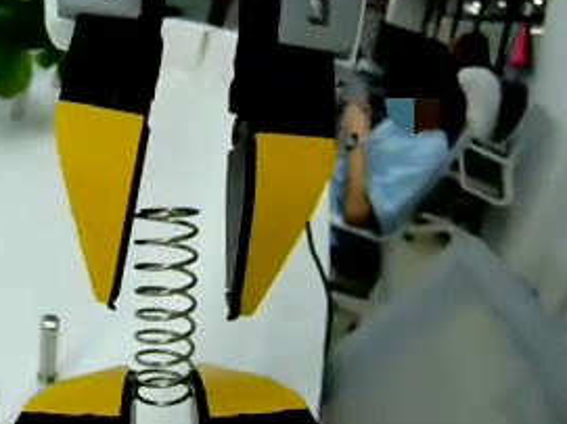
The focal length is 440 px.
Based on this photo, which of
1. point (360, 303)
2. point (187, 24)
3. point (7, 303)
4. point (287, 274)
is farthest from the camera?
point (187, 24)

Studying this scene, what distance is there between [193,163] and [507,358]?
1.851ft

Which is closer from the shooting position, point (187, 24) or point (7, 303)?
point (7, 303)

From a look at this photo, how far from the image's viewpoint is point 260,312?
423mm

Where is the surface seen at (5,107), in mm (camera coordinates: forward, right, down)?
(609, -451, -169)

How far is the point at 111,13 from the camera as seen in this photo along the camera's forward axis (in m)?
0.094

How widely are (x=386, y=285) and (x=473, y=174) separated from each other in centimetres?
146.8

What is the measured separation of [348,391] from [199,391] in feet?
0.965

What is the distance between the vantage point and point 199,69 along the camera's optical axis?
4.942ft

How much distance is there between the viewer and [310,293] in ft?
1.568

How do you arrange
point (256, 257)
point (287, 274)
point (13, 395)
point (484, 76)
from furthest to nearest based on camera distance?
point (484, 76), point (287, 274), point (13, 395), point (256, 257)

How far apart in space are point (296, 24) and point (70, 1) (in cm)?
5.8

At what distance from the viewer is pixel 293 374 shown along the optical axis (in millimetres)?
361

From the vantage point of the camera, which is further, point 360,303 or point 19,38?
point 360,303

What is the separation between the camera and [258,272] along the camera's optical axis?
111mm

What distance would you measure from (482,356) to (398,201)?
2.691 ft

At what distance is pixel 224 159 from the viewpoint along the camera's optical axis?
765 millimetres

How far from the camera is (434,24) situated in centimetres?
542.1

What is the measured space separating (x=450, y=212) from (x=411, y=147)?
1896 millimetres

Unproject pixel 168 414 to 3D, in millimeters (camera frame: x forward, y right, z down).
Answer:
(283, -72, 145)

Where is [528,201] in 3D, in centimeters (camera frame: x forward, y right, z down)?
(235.4, 147.6, -1.6)

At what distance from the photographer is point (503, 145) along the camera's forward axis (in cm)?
250.7

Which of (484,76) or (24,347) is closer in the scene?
(24,347)
